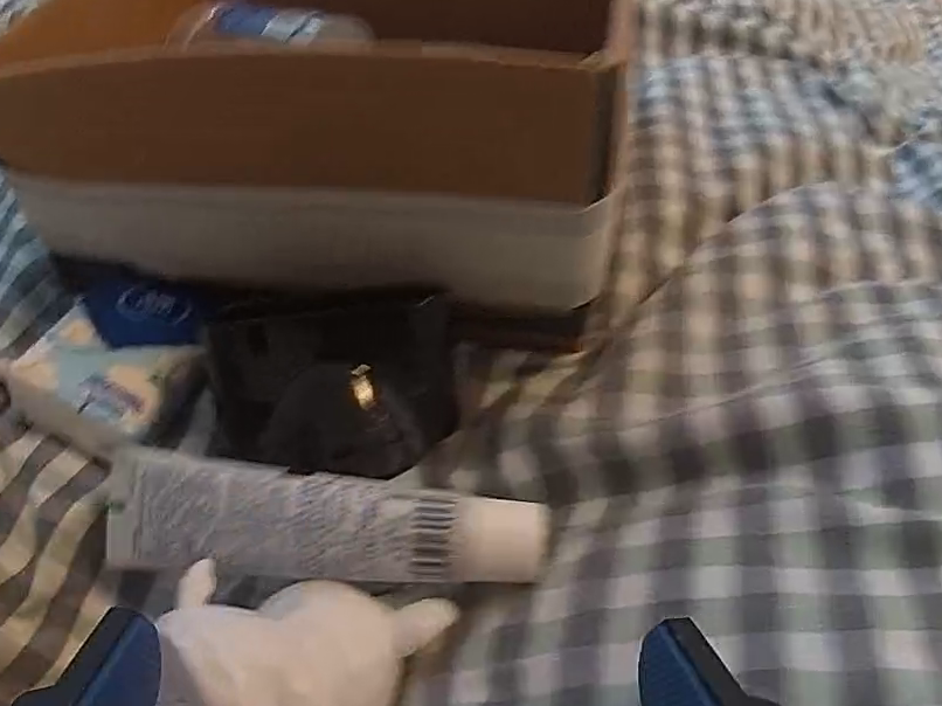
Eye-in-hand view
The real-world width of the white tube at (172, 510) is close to 2.5 cm.
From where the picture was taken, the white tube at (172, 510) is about 17.7 cm away.
